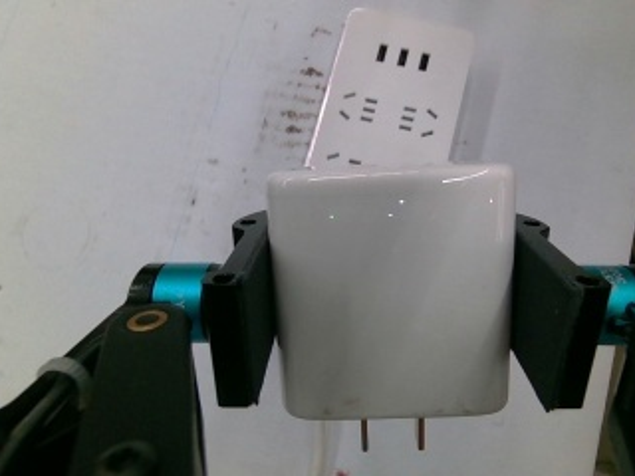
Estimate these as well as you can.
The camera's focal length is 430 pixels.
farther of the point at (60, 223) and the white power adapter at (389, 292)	point at (60, 223)
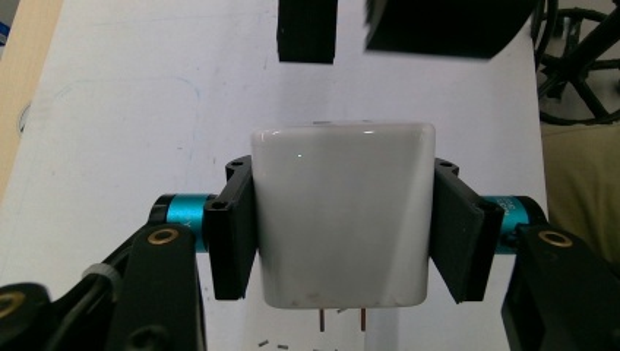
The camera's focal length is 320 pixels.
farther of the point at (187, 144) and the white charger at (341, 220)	point at (187, 144)
